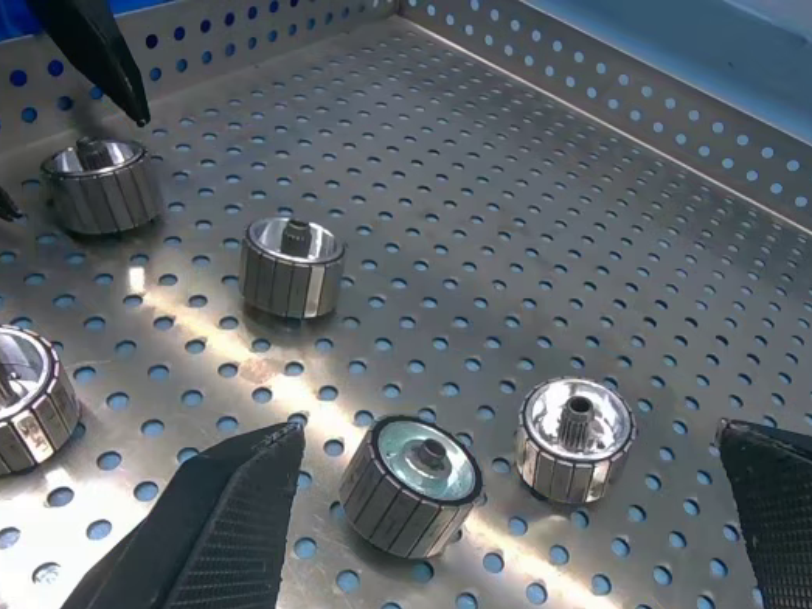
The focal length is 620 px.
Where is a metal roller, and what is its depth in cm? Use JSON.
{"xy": [16, 407], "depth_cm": 16.7}
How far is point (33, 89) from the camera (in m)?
0.255
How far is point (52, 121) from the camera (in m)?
0.269
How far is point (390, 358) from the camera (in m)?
0.248
